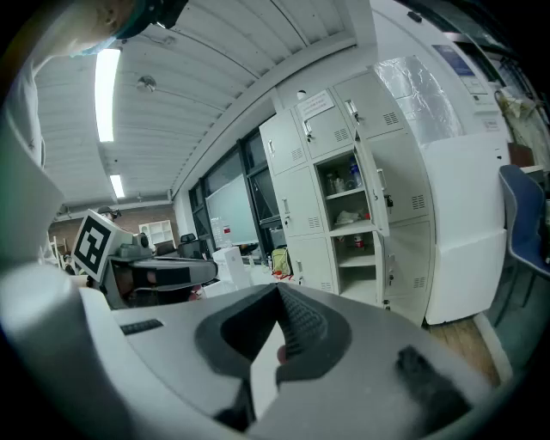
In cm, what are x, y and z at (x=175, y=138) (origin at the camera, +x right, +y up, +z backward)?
(-184.2, 148.2, -180.0)

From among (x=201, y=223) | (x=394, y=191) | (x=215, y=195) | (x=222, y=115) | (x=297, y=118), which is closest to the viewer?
(x=394, y=191)

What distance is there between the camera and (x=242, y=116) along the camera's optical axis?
161.6cm

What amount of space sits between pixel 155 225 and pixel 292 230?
454.6cm

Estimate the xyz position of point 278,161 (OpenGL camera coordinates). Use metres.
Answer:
(0.018, 0.417, -0.880)

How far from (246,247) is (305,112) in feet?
8.607

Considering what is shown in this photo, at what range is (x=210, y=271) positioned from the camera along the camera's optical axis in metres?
0.153

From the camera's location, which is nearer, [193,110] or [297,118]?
[297,118]

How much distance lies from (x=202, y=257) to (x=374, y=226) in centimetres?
315.0

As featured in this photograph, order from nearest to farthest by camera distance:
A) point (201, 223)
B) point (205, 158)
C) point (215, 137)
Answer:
point (215, 137) < point (205, 158) < point (201, 223)

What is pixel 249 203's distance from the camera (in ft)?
6.925

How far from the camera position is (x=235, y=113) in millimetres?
1622

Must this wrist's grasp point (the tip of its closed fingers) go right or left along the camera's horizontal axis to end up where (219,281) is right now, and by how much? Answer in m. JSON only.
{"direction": "left", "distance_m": 0.832}

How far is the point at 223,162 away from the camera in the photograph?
2.592 meters

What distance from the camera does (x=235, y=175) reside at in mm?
2415

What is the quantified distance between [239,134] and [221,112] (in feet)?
1.596

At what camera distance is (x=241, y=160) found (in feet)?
6.931

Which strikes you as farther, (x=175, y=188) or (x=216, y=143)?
(x=175, y=188)

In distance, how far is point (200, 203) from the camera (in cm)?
331.2

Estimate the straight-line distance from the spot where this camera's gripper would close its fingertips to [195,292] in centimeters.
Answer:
14.0

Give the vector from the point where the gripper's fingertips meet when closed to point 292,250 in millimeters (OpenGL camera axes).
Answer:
(124, -170, -809)

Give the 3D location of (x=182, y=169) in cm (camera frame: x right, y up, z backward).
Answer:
(-246.0, 131.0, -286.2)

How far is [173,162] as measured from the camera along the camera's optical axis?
2.439 metres

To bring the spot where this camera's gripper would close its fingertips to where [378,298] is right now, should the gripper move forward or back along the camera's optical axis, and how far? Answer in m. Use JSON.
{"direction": "forward", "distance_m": 0.314}

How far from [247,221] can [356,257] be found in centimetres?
186.5

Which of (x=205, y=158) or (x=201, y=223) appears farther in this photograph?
(x=201, y=223)

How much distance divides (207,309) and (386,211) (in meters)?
0.537
